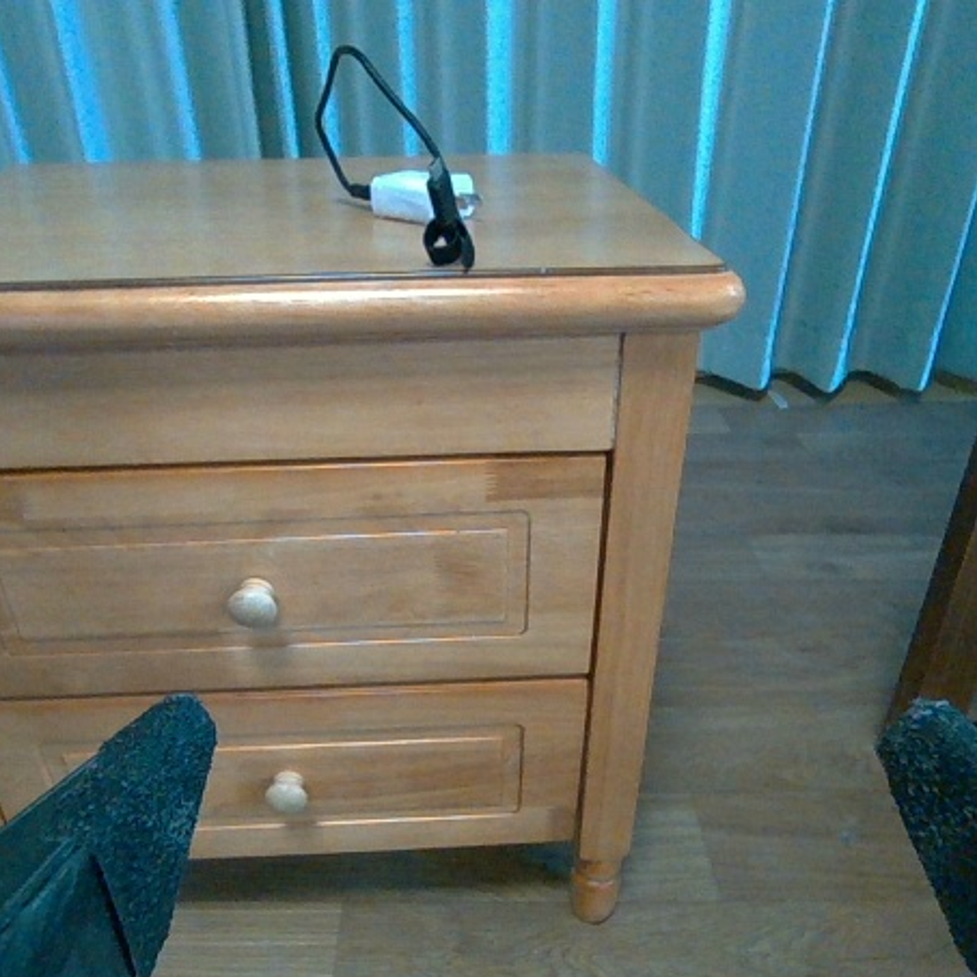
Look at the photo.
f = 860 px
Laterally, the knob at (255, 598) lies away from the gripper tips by 119 millimeters to the left.
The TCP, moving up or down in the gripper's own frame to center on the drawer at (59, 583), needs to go 192 millimeters down.
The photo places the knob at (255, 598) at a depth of 460 millimeters.
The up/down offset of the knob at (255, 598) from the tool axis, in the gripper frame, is 193 millimeters down.
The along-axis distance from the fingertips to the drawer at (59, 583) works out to 316 millimeters.
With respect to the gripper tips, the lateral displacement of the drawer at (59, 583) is 230 millimeters to the left.
